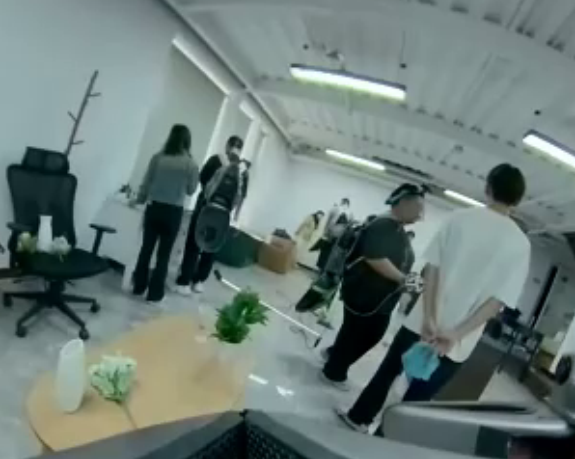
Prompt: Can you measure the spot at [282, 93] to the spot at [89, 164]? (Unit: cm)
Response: About 290.0 centimetres

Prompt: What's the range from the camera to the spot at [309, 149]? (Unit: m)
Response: About 5.934 metres

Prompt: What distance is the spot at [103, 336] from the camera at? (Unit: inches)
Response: About 62.2 inches

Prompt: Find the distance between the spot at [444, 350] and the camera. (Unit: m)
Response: About 1.213 metres

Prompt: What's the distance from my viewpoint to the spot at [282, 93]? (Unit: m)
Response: About 4.143 metres

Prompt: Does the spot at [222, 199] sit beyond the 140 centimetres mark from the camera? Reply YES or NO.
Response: YES

